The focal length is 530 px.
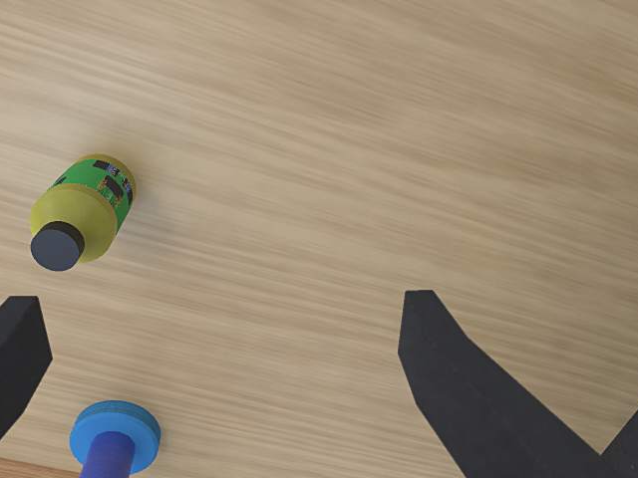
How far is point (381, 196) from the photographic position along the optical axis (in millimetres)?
463

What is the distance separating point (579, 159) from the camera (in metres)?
0.468

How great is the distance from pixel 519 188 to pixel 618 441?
1.124 feet

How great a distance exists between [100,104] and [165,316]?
0.201 metres

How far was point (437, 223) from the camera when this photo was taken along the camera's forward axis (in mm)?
480

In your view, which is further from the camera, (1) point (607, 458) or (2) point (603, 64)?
(1) point (607, 458)

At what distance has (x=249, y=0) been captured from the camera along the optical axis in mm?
383

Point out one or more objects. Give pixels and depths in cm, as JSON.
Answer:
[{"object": "bottle", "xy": [81, 212], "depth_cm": 34.3}]

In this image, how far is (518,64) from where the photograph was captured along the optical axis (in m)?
0.426

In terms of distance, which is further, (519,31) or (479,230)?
(479,230)

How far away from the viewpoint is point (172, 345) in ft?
1.664

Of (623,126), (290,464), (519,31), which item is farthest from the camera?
(290,464)

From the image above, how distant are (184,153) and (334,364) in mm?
257

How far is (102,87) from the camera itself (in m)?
0.397

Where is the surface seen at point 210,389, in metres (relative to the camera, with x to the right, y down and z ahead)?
(-0.110, 0.154, 0.536)

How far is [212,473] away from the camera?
58.8cm

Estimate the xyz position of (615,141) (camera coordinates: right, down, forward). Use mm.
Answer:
(245, -81, 464)

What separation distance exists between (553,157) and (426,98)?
12.5 centimetres
